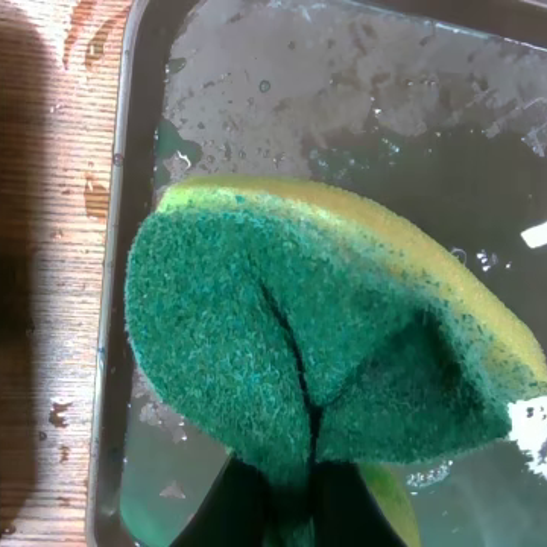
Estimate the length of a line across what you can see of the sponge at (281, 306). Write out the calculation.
True span: about 6.2 cm
Edges: (155, 210), (466, 449)
Span in pixels = sqrt((466 - 155)^2 + (449 - 210)^2) = 392 px
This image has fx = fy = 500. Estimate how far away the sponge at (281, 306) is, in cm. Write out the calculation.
Depth = focal length * true span / span in pixels = 500 * 6.2 / 392 = 7.9 cm
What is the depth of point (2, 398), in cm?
21.7
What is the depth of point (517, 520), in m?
0.28
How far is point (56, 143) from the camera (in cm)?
18.2
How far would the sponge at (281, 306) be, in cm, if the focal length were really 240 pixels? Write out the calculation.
Depth = focal length * true span / span in pixels = 240 * 6.2 / 392 = 3.8 cm
